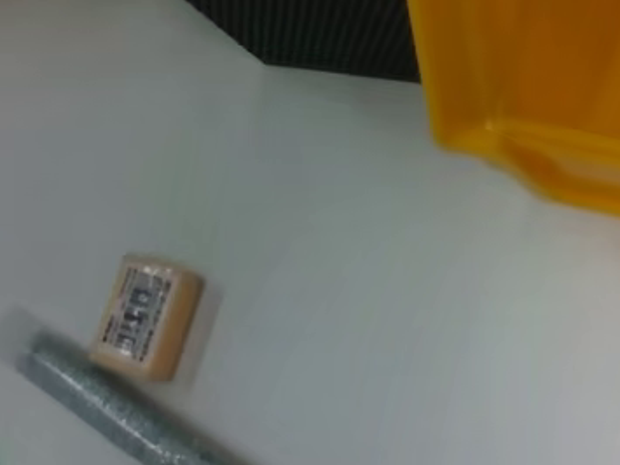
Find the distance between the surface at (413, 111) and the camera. approx. 29 centimetres
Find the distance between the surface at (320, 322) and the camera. approx. 29 centimetres
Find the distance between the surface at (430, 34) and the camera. approx. 20 centimetres
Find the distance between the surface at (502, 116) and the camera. approx. 21 centimetres
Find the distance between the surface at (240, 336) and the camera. approx. 30 centimetres
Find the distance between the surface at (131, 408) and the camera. approx. 29 centimetres
